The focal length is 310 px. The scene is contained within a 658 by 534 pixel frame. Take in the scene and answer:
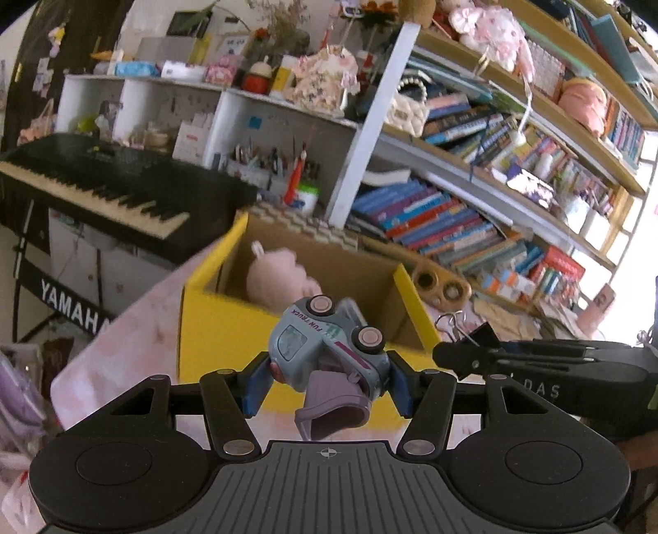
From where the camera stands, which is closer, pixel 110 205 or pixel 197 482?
pixel 197 482

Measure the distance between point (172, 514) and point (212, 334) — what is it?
20.9cm

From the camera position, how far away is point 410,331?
341 millimetres

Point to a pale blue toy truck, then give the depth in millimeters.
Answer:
(325, 349), 125 millimeters

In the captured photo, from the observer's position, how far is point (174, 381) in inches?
10.42

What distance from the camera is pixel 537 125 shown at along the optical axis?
0.63 metres

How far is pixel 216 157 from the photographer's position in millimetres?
804

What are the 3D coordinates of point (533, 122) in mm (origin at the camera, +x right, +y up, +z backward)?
(561, 448, -625)

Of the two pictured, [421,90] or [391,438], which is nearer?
[391,438]

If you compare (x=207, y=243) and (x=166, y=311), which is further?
(x=207, y=243)

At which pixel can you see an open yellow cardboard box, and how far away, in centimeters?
[218, 329], 23.2 centimeters

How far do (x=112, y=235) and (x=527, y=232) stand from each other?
111.2cm

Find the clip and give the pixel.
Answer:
[473, 335]

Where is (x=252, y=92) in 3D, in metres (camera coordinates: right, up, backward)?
(-0.202, 0.499, -0.670)

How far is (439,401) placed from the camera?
7.9 cm

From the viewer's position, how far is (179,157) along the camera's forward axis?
79.0 centimetres

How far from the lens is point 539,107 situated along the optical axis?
0.60 meters

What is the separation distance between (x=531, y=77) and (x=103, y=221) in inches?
41.14

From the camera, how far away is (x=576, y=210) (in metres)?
0.64

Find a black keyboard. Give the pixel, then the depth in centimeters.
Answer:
(103, 185), 55.2 centimeters

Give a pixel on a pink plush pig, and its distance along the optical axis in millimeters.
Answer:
[274,277], 370 millimeters

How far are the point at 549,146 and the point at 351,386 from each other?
0.94m
